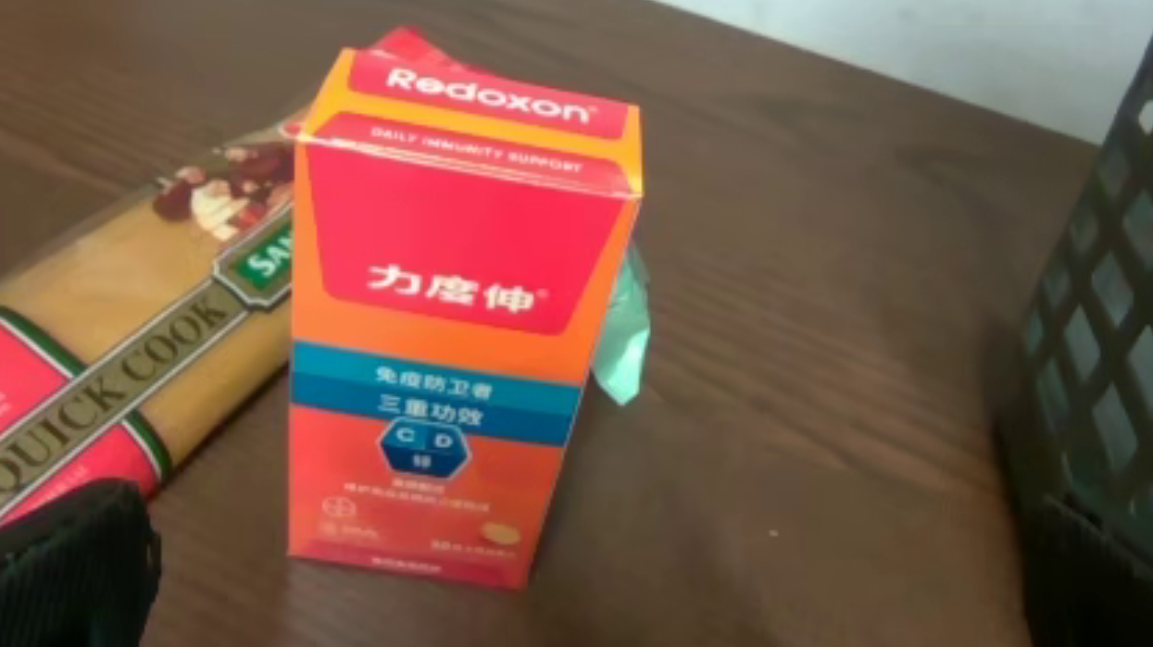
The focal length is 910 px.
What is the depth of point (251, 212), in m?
0.315
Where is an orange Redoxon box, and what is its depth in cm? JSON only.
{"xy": [468, 181], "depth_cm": 17.6}
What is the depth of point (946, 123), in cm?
56.5
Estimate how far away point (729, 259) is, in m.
0.410
